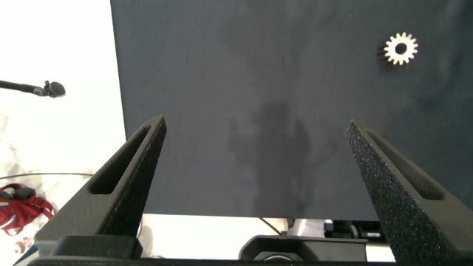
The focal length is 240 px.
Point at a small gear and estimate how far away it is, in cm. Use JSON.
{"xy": [400, 49], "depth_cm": 33.6}
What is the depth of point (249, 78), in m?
0.39
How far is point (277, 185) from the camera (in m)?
0.41
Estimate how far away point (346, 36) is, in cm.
36.0
